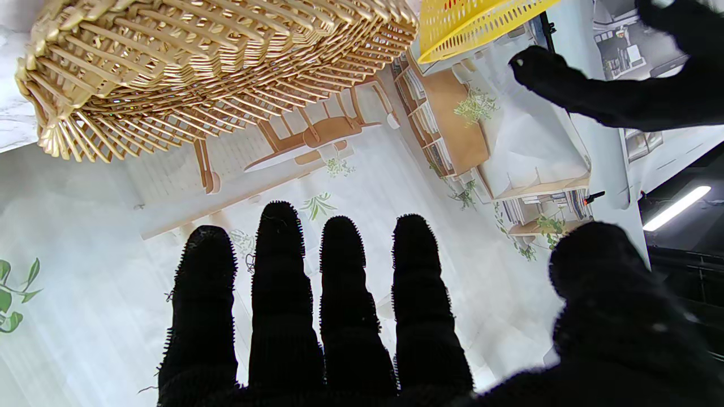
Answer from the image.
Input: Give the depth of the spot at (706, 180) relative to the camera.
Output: 156.2 inches
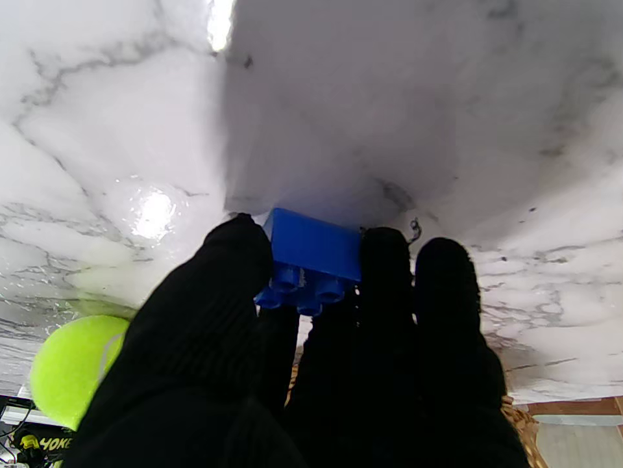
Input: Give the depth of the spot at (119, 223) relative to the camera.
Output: 5.1 inches
